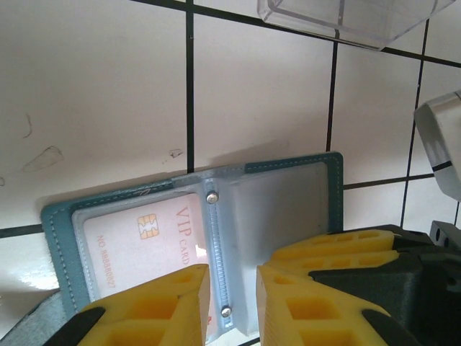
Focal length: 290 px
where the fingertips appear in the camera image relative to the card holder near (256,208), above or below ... below
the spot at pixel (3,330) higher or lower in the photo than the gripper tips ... lower
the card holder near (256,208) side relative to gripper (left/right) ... right
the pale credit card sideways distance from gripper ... left: 4.5 cm
